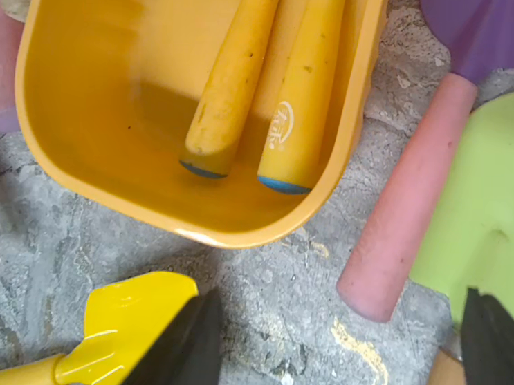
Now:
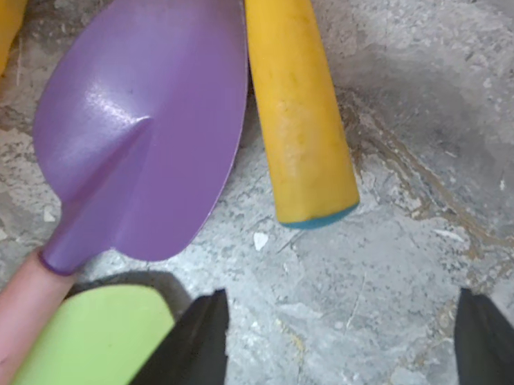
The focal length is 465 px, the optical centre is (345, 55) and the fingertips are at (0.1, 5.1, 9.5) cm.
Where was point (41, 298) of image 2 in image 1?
[464, 96]
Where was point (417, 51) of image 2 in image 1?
out of view
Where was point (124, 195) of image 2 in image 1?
[500, 24]
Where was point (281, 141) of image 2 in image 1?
out of view
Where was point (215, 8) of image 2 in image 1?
out of view
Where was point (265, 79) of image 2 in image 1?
out of view
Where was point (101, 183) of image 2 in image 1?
[483, 17]
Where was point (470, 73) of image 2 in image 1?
out of view
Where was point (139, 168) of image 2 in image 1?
[508, 1]
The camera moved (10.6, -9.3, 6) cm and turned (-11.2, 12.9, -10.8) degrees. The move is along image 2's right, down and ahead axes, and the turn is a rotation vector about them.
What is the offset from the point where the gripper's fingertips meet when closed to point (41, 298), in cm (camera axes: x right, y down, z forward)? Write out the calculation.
Same point in image 1: (464, 96)
Lens distortion: small
Without the rotation = (464, 96) rotated by (11.2, -12.9, 10.8) degrees = (356, 16)
Shift in x = 356 - 41 = 315 px
Pixels from centre = 356 - 345 = 11 px
Depth = (focal length · move right - pixels from centre · move ahead) / shift = (465 · 10.6 - 11 · 6) / 315 = (4929 - 66) / 315 = 4863 / 315 = 15.4 cm
Right of the camera ≈ -10.1 cm
Down from the camera ≈ 7.5 cm
From the fingertips = (right, down, depth) - fingertips = (-10.1, 7.5, 15.4) - (0.1, 5.1, 9.5) = (-10.2, 2.4, 5.9) cm
Between the fingers? no
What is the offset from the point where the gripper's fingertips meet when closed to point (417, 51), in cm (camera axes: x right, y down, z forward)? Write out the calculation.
Same point in image 1: out of view, so can't triangulate
Depth by eye ≈ 16.3 cm
Right of the camera = (x - centre x) · depth / focal length = (417 - 345) · 16.3 / 465 = 2.5 cm
Down from the camera = (y - centre y) · depth / focal length = (51 - 55) · 16.3 / 465 = -0.1 cm
From the fingertips = (right, down, depth) - fingertips = (2.5, -0.1, 16.3) - (0.1, 5.1, 9.5) = (2.4, -5.2, 6.8) cm
Between the fingers? no
